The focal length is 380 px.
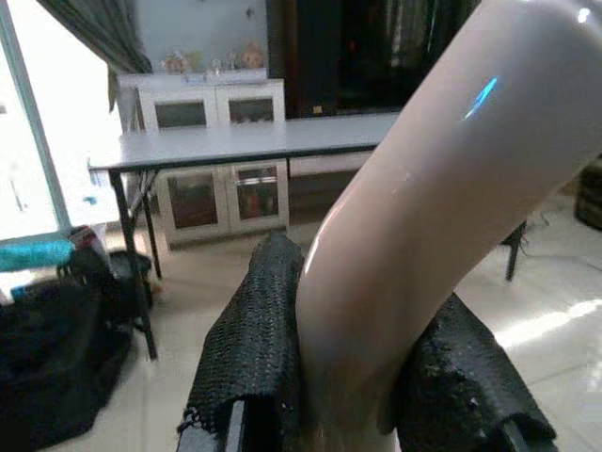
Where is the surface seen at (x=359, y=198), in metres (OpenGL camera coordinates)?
(0.009, 0.004, -0.061)

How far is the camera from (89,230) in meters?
1.36

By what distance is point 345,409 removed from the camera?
6.5 cm

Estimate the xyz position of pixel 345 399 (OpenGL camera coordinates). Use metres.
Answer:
(0.007, -0.030, -0.064)

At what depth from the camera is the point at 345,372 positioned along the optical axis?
62mm

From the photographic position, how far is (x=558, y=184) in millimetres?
66

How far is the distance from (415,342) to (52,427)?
1216 millimetres

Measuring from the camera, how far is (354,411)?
0.07 m

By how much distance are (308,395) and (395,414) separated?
0.62 inches

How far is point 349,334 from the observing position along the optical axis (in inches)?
2.33

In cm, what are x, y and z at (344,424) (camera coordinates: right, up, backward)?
(0.7, -3.5, -6.7)

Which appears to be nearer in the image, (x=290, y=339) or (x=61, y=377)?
(x=290, y=339)

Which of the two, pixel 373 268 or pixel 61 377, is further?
pixel 61 377

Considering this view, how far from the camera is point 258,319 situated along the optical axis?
6.2 centimetres

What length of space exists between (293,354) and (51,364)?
1.14m

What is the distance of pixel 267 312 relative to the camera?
6.4 cm

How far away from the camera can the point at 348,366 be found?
61 mm

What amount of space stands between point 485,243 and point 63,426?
1.23 metres

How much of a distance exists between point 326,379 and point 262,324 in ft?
0.05
